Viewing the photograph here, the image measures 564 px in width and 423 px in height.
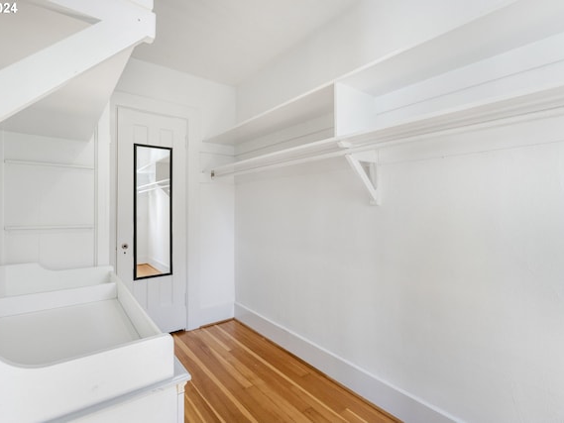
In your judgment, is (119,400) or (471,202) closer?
(119,400)

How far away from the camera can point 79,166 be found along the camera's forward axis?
1.95 meters

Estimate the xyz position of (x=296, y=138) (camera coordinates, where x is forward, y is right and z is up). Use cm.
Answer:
(251, 13, 64)

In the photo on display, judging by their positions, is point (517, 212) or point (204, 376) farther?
point (204, 376)

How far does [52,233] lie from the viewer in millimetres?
1865

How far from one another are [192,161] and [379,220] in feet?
6.84

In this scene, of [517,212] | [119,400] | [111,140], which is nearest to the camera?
[119,400]

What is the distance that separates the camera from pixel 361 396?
1.91m

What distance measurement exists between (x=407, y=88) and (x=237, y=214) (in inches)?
86.8

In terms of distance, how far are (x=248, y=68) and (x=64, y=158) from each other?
188cm

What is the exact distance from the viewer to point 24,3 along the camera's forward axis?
0.74 meters

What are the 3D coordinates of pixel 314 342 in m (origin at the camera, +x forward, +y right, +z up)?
(2.33, 0.27, -1.07)

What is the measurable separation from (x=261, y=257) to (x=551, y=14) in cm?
257

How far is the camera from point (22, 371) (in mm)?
723

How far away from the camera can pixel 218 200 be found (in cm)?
325

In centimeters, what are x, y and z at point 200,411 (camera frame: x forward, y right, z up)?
(181, -51, -126)

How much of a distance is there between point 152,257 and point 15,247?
3.91 feet

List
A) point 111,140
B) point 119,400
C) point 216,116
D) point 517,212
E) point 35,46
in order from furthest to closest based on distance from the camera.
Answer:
point 216,116 → point 111,140 → point 517,212 → point 35,46 → point 119,400

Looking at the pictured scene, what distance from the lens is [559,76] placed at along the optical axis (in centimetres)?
117

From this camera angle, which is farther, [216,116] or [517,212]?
[216,116]

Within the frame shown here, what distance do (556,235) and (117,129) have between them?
10.5 ft

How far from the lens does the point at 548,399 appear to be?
3.88 feet

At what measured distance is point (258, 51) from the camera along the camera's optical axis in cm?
263
